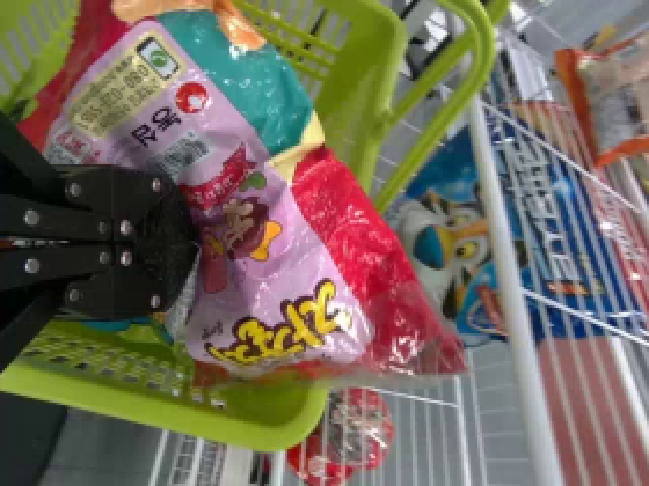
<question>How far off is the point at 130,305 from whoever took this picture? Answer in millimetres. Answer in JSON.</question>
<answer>{"estimate_mm": 127}</answer>
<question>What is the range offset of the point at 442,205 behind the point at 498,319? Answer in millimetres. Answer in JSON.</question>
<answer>{"estimate_mm": 79}</answer>
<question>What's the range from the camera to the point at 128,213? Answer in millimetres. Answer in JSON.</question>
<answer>{"estimate_mm": 126}</answer>
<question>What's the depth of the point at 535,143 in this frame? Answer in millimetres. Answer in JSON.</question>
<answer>{"estimate_mm": 428}</answer>
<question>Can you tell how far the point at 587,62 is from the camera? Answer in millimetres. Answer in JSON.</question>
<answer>{"estimate_mm": 417}</answer>
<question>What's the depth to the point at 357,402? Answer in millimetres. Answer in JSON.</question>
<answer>{"estimate_mm": 517}</answer>
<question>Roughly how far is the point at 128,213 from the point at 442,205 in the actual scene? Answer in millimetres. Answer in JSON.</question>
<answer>{"estimate_mm": 393}</answer>
